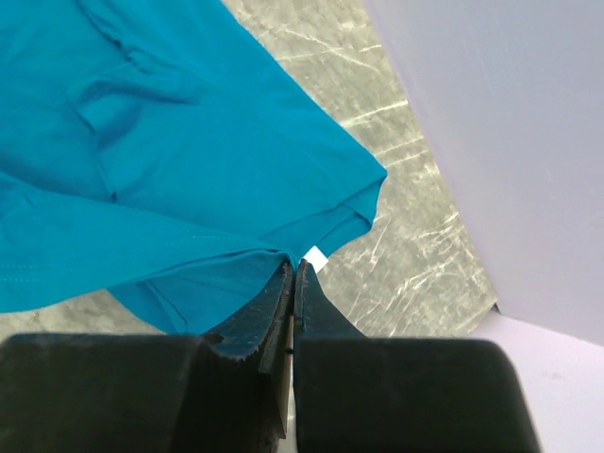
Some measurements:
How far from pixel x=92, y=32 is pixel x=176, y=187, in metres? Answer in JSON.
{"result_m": 0.126}
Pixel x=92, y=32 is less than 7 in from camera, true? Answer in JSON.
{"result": false}
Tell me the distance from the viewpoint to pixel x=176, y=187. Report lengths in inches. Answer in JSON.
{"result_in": 12.1}
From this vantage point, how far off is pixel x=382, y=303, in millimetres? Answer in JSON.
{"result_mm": 437}
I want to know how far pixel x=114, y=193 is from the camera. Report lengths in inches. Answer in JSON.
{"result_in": 11.3}
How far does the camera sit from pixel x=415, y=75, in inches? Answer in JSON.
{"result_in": 15.8}
